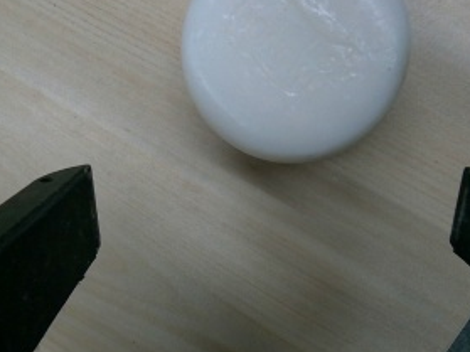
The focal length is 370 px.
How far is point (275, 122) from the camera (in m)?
0.101
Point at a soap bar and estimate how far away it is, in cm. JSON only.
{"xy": [297, 53], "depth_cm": 9.9}
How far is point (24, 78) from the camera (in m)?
0.150
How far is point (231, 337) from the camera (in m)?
0.149
